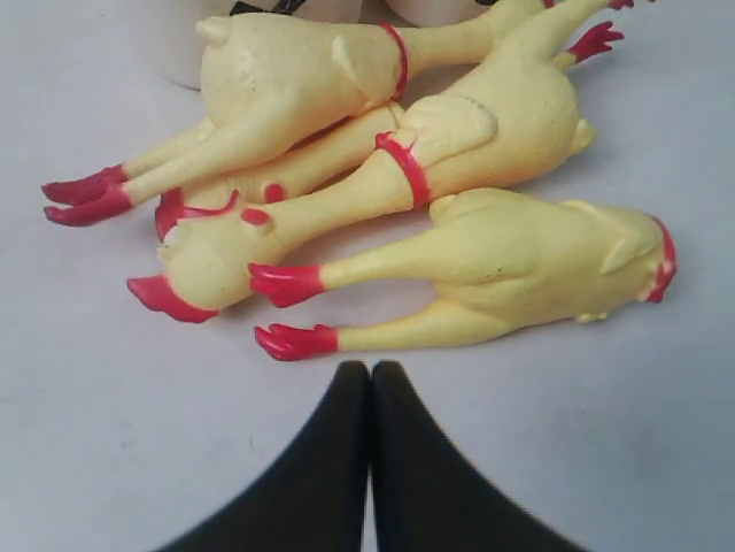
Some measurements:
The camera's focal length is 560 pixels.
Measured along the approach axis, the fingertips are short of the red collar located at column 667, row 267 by 17.9 cm.
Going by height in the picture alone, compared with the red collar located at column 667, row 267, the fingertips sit lower.
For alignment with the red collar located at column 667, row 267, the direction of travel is right.
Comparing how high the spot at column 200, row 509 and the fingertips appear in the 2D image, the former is lower.
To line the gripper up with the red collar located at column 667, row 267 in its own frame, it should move 15.8 cm right and 4.3 cm down.
